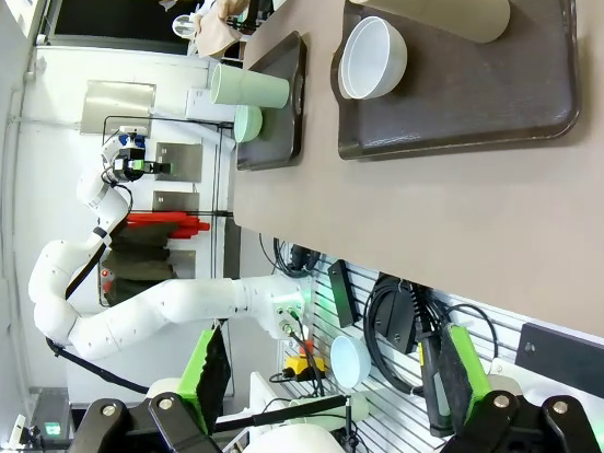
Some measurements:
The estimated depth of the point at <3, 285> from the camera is 131.2 inches.
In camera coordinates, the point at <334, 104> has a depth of 26.4 inches.
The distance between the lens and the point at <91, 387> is 152.2 inches.
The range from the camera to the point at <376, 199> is 21.9 inches.
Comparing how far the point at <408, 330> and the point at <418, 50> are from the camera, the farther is the point at <408, 330>.
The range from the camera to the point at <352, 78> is 20.4 inches.
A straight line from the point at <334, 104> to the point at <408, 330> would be 16.7 inches long.
